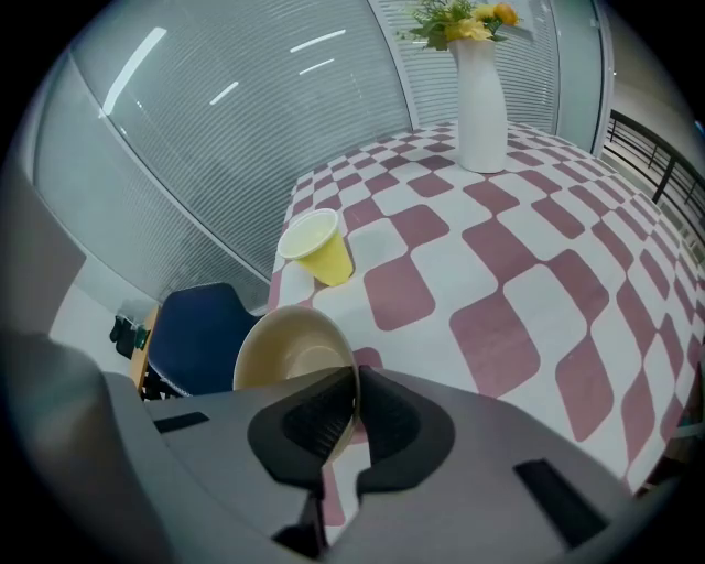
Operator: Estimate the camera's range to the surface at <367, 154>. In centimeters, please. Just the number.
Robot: 50.7
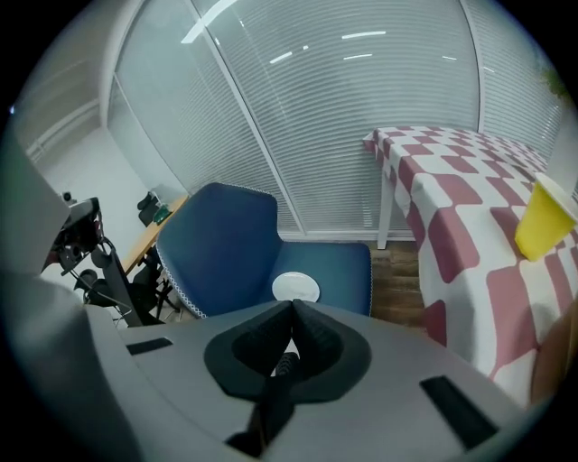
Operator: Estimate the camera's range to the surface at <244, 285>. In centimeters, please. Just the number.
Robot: 42.1
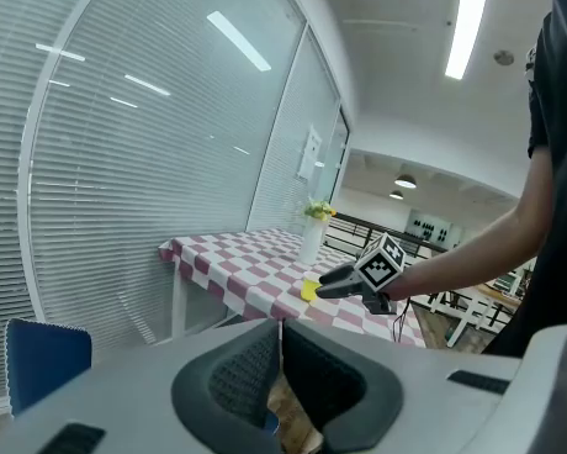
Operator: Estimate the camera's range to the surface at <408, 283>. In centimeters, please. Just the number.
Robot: 31.4
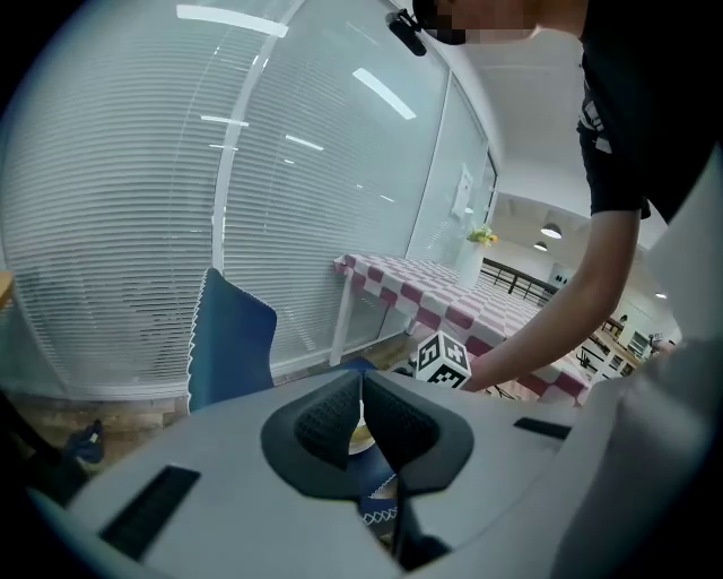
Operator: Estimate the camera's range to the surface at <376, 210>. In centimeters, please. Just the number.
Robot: 89.3
